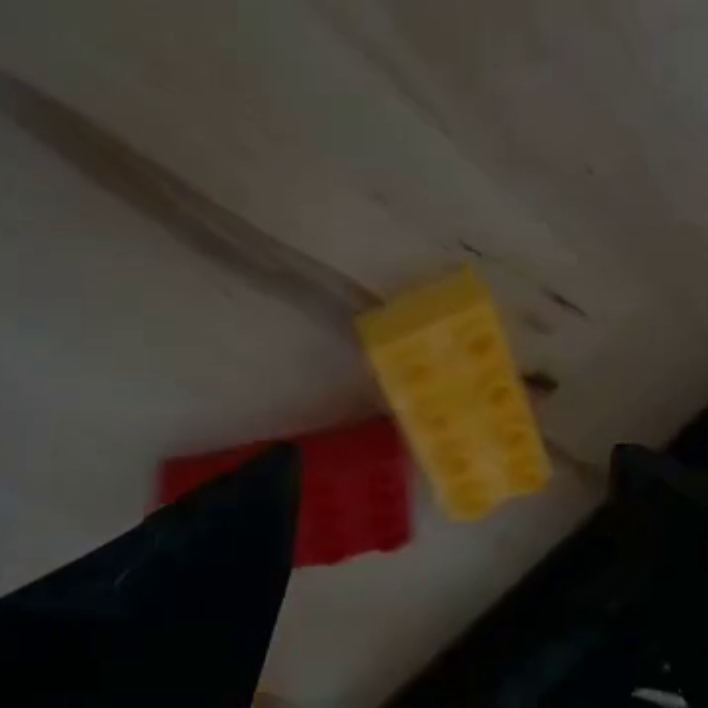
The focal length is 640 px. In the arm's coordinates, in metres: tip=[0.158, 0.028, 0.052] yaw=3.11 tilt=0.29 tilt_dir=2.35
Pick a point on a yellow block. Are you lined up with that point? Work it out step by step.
Yellow block: pixel (455, 394)
Going straight down, the gripper lands at: (400, 320)
Offset right in the picture ≈ 0.013 m
Offset up in the picture ≈ -0.019 m
Picture right, in the arm's axes = (cos(yaw), sin(yaw)) = (cos(3.11), sin(3.11)) = (-1.000, 0.032)
Picture up, in the arm's axes = (-sin(yaw), cos(yaw)) = (-0.032, -1.000)
Move = offset right × picture right + offset up × picture up = 0.013 × (-1.000, 0.032) + (-0.019) × (-0.032, -1.000) = (-0.012, 0.019) m
Target = tip + move = (0.158, 0.028) + (-0.012, 0.019) = (0.146, 0.047) m
Distance to move = √((-0.012)² + 0.019²) = 0.022 m
Lined up (within 0.02 m)? 0.022 ≥ 0.02, so no
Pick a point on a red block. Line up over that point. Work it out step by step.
Red block: pixel (353, 494)
Going straight down, the gripper lands at: (400, 320)
Offset right in the picture ≈ -0.015 m
Offset up in the picture ≈ -0.047 m
Picture right, in the arm's axes = (cos(yaw), sin(yaw)) = (cos(3.11), sin(3.11)) = (-1.000, 0.032)
Picture up, in the arm's axes = (-sin(yaw), cos(yaw)) = (-0.032, -1.000)
Move = offset right × picture right + offset up × picture up = -0.015 × (-1.000, 0.032) + (-0.047) × (-0.032, -1.000) = (0.017, 0.047) m
Target = tip + move = (0.158, 0.028) + (0.017, 0.047) = (0.175, 0.075) m
Distance to move = √(0.017² + 0.047²) = 0.050 m
Lined up before moving (within 0.02 m)? 0.050 ≥ 0.02, so no
